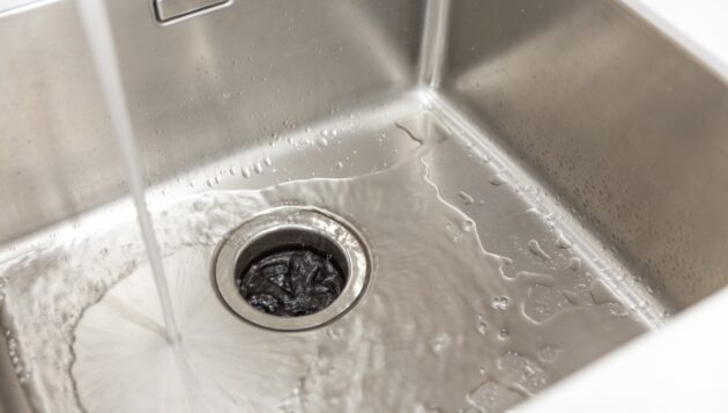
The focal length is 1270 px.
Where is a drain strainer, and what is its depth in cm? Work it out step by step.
Location: (291, 268)
Opposite edges: (215, 277), (368, 260)
Span in the image = sqrt((368 - 215)**2 + (277 - 260)**2) = 154 px
Physical span ~ 11.2 cm
Depth = focal length * physical span / span in the image = 1270 * 11.2 / 154 = 92.4 cm
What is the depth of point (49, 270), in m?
0.908
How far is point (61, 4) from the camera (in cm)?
83.1
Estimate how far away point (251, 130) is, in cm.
96.8
